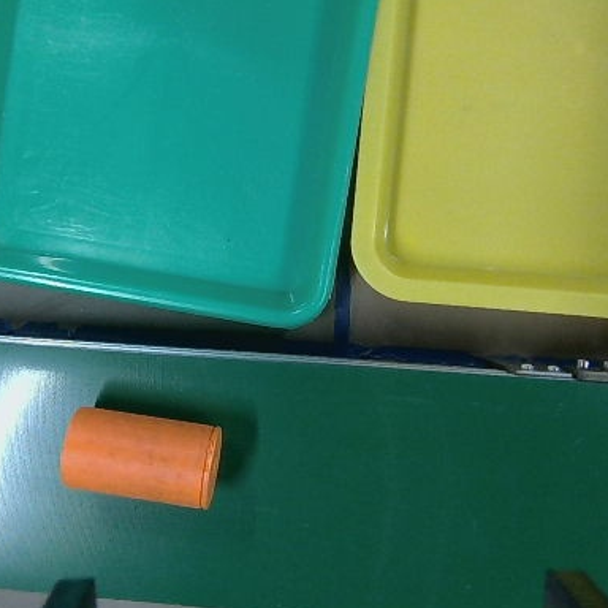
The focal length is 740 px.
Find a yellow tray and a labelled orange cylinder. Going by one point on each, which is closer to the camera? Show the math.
Yellow tray: at (562, 140), depth ≈ 46.1 cm
Labelled orange cylinder: at (116, 453), depth ≈ 40.6 cm
Compare the depths: 40.6 < 46.1
Answer: labelled orange cylinder
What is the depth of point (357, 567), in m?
0.425
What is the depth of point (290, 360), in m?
0.419
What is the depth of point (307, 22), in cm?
46.2
